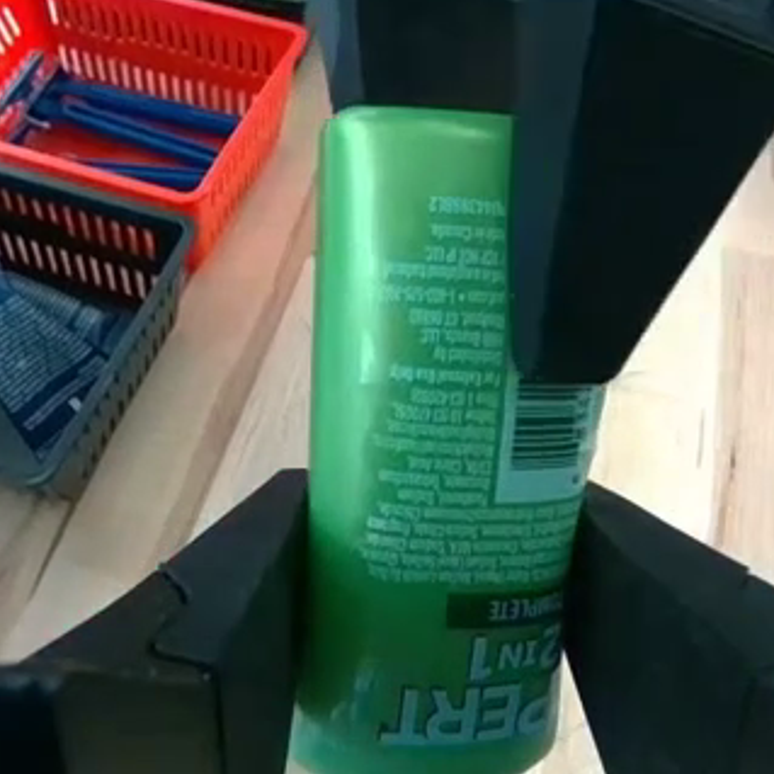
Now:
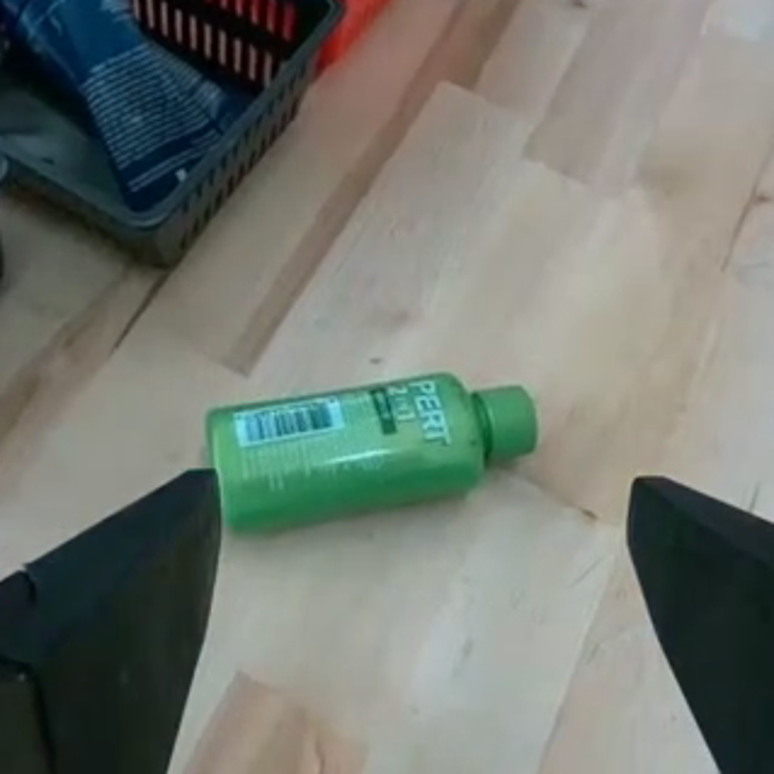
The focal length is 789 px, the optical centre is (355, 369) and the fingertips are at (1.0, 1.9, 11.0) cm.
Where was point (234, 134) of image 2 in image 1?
[120, 352]
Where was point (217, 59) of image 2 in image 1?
[92, 281]
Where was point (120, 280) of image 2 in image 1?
[30, 517]
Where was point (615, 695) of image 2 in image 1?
out of view
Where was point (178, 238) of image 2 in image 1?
[79, 471]
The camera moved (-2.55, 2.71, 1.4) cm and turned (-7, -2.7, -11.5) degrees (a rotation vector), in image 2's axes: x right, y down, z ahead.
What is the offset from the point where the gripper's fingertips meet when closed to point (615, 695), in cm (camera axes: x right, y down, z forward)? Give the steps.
In image 1: out of view, so can't triangulate
Depth by eye ≈ 22.8 cm
Right of the camera = (x − centre x) × depth ÷ focal length = (615 − 355) × 22.8 ÷ 789 = 7.5 cm
Down from the camera = (y − centre y) × depth ÷ focal length = (695 − 369) × 22.8 ÷ 789 = 9.4 cm
Offset = (right, down, depth) − fingertips = (7.5, 9.4, 22.8) − (1.0, 1.9, 11.0) = (6.5, 7.5, 11.8) cm
Would closing now pinch that exact spot? no
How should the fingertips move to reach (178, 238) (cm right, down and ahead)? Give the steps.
In image 1: (79, 471)
Lens distortion: small
With the camera's turn undone = (79, 471) rotated by (7, 2.7, 11.5) degrees = (116, 322)
Parallax in y = 322 − 238 = 84 px
Pixels from centre = 322 − 369 = -47 px
Depth = (focal length × move down − pixels from centre × move ahead) ÷ parallax = (789 × 2.71 − (-47) × 1.4) ÷ 84 = (2138.19 − (-65.8)) ÷ 84 = 2203.99 ÷ 84 = 26.2 cm
Right of the camera = (x − centre x) × depth ÷ focal length = (178 − 355) × 26.2 ÷ 789 = -5.9 cm
Down from the camera = (y − centre y) × depth ÷ focal length = (238 − 369) × 26.2 ÷ 789 = -4.4 cm
Offset = (right, down, depth) − fingertips = (-5.9, -4.4, 26.2) − (1.0, 1.9, 11.0) = (-6.9, -6.3, 15.2) cm
Would closing now pinch that exact spot? no
